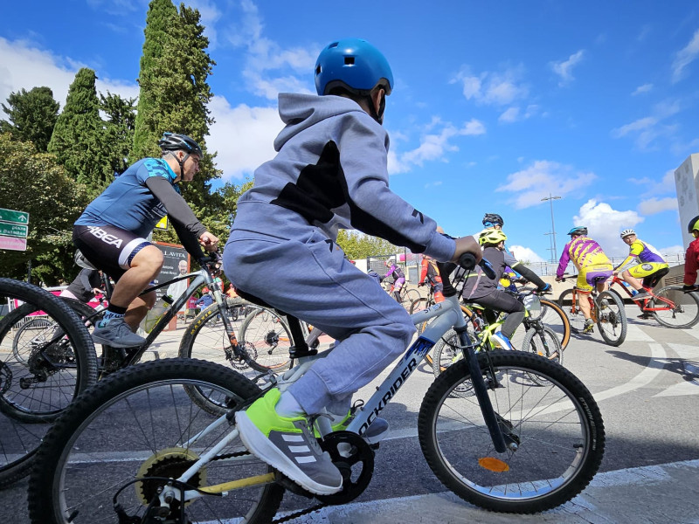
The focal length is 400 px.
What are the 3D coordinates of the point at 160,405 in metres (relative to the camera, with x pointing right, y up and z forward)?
(-0.75, -0.57, 1.59)

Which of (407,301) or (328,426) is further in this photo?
(407,301)

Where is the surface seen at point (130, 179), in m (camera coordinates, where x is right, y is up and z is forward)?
(-1.59, 0.60, 2.92)

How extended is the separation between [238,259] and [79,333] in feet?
4.16

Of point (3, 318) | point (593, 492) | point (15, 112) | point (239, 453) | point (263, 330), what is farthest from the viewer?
point (15, 112)

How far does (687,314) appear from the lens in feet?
27.1

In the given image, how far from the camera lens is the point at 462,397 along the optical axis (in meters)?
1.88

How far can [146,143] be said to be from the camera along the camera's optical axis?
2364 centimetres

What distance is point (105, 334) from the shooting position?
2641 mm

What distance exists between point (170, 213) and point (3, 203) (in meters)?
23.2

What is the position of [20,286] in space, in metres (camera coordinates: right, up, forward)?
(-1.72, -0.13, 2.11)

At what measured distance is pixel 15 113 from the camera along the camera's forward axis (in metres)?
35.1

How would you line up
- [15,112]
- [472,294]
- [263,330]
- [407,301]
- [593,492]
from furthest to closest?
[15,112]
[407,301]
[472,294]
[263,330]
[593,492]

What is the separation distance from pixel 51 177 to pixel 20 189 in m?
1.50

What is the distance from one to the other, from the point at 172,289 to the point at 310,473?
11.1 feet

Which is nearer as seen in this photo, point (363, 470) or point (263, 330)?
point (363, 470)

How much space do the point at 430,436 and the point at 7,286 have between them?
2.24 metres

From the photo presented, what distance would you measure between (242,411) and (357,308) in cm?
53

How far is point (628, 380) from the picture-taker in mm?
4246

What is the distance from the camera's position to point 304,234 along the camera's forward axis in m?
1.46

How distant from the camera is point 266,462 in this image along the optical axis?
51.7 inches

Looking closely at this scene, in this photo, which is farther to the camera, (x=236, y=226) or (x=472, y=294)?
(x=472, y=294)

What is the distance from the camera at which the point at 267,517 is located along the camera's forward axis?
4.85 ft
